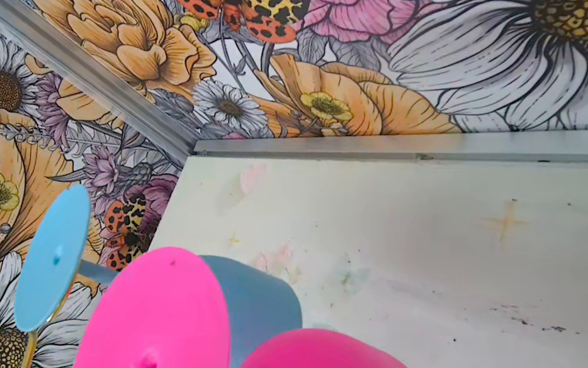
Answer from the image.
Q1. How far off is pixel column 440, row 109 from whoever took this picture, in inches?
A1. ~18.5 in

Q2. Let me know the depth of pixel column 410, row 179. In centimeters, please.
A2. ~47.4 cm

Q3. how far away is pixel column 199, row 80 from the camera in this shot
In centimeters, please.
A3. ~59.7 cm

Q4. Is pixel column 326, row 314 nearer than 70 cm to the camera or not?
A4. yes

